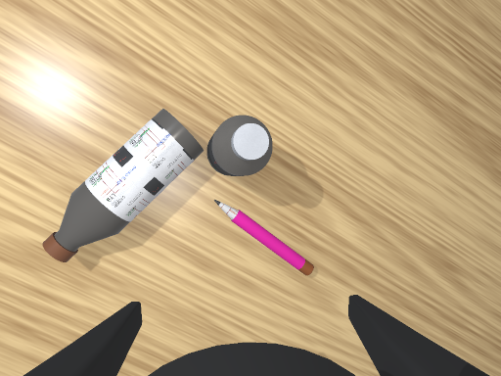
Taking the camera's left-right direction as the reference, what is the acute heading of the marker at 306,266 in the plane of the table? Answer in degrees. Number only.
37

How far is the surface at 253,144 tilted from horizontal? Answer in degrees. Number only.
0

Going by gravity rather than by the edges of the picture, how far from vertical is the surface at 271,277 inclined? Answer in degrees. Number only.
90

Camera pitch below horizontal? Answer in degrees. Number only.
78

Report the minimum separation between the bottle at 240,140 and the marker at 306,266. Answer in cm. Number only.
3.1

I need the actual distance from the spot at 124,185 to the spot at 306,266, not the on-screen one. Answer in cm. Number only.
22.9

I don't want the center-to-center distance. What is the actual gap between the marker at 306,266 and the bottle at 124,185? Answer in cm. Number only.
5.1

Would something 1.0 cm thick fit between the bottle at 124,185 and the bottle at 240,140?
No.

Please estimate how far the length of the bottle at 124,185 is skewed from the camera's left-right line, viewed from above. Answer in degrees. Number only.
45

